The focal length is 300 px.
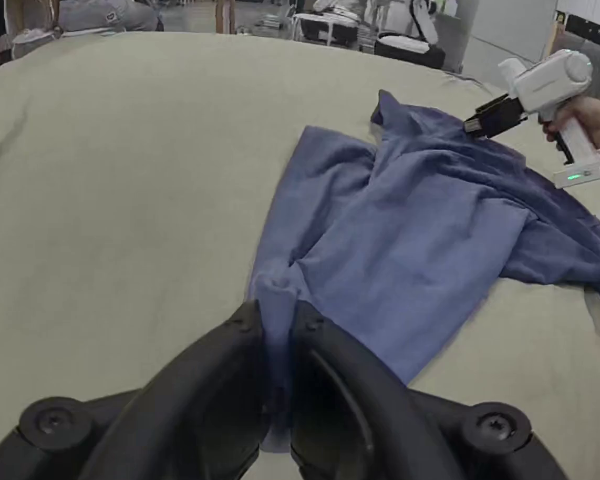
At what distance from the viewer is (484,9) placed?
1957 mm

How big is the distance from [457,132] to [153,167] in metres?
0.422

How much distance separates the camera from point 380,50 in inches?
95.57

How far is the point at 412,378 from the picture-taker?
0.591 feet

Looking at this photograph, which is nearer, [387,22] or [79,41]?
[79,41]

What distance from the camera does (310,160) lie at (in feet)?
1.005

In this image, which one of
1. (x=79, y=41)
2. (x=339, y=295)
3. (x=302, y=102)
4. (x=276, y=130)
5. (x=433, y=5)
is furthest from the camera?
(x=433, y=5)

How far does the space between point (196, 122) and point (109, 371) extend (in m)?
0.314

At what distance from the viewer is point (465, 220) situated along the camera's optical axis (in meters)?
0.269

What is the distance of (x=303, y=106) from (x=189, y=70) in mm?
260

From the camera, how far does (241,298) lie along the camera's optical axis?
20.2 cm

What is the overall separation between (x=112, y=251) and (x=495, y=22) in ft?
11.470

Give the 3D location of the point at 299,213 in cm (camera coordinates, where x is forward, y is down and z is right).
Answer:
(25.6, -2.2, 0.0)

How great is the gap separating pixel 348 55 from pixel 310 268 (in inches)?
31.34

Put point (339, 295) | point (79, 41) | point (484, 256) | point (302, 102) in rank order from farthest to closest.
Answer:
point (79, 41) → point (302, 102) → point (484, 256) → point (339, 295)

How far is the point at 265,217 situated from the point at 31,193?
0.790 feet

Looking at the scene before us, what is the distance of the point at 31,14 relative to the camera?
107.3cm

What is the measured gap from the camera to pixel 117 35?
0.678 metres

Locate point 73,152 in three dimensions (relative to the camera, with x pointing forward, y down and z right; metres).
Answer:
(0.269, -0.090, -0.262)

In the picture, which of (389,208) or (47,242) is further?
(389,208)

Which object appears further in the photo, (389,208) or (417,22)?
(417,22)

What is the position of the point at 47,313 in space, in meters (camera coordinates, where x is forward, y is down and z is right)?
(0.156, 0.061, -0.169)

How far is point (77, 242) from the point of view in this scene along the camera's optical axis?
0.198 metres
